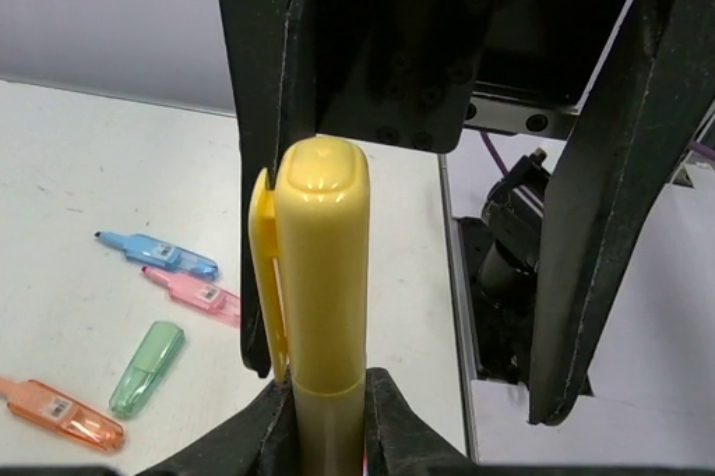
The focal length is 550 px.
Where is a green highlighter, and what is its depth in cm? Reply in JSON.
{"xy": [158, 351], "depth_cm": 43.4}
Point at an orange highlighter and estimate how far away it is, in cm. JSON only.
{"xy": [34, 402], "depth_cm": 38.8}
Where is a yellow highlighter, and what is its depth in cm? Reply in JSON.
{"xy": [309, 222], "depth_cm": 7.9}
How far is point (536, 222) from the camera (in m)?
0.433
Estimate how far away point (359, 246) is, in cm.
8.5
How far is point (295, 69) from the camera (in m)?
0.103
